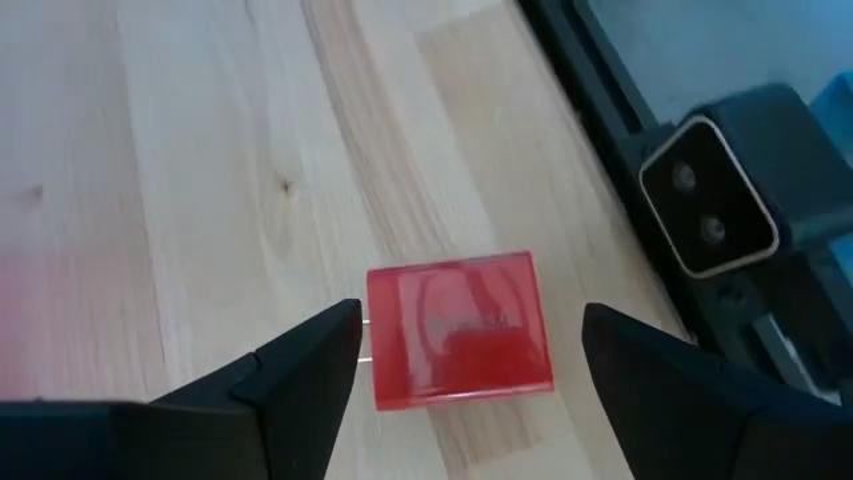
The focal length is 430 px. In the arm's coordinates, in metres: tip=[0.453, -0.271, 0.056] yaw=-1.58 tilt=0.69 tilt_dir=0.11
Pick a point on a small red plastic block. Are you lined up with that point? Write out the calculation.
Small red plastic block: pixel (459, 328)
Going straight down, the gripper lands at: (471, 334)
Error right in the image ≈ -0.004 m
Error up in the image ≈ 0.002 m
Image right, in the arm's axes = (cos(yaw), sin(yaw)) = (cos(-1.58), sin(-1.58)) = (-0.009, -1.000)
Image up, in the arm's axes = (-sin(yaw), cos(yaw)) = (1.000, -0.009)
Move = error right × image right + error up × image up = -0.004 × (-0.009, -1.000) + 0.002 × (1.000, -0.009) = (0.002, 0.004) m
Target = tip + move = (0.453, -0.271) + (0.002, 0.004) = (0.455, -0.267) m
Distance to move = √(0.002² + 0.004²) = 0.004 m
Lined up (within 0.02 m)? 0.004 < 0.02, so yes
